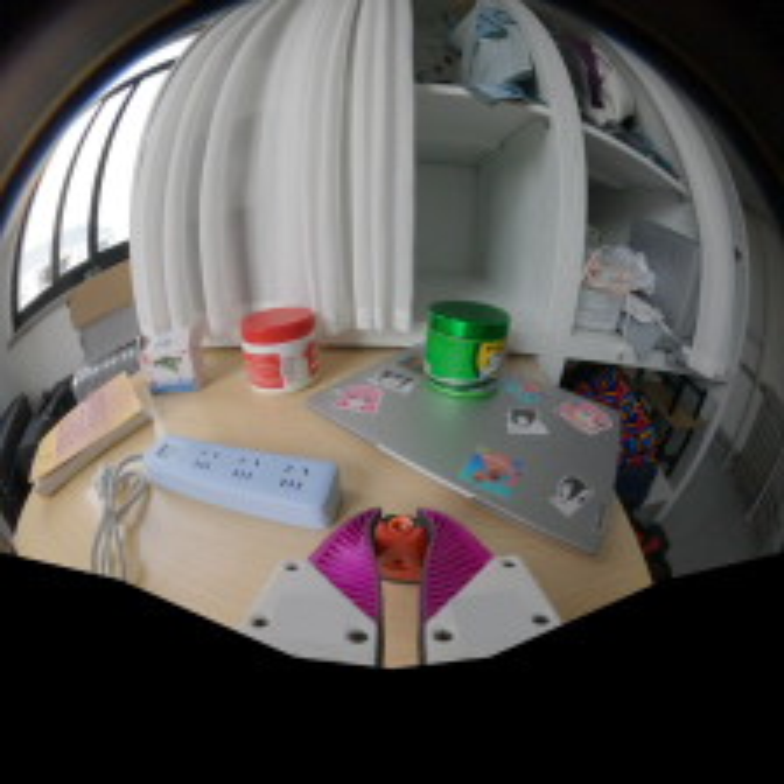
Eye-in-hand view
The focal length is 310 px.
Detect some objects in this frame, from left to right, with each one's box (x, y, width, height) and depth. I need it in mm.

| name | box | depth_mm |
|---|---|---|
| cardboard box | [136, 322, 70, 74] | 342 |
| blue power strip | [144, 438, 196, 90] | 196 |
| red and white jar | [242, 308, 76, 84] | 327 |
| silver laptop | [308, 346, 312, 207] | 242 |
| green jar | [424, 301, 87, 98] | 291 |
| colorful patterned bag | [574, 368, 84, 98] | 531 |

